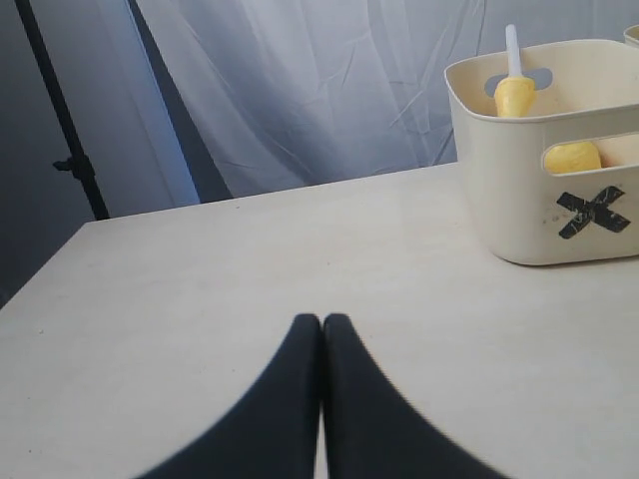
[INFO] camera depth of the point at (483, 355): 0.369 m.
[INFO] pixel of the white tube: (513, 54)
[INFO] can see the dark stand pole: YES.
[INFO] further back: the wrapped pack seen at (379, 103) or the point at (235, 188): No wrapped pack in this image.
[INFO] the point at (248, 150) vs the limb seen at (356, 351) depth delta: Limb not found.
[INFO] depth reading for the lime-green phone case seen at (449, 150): Not visible.
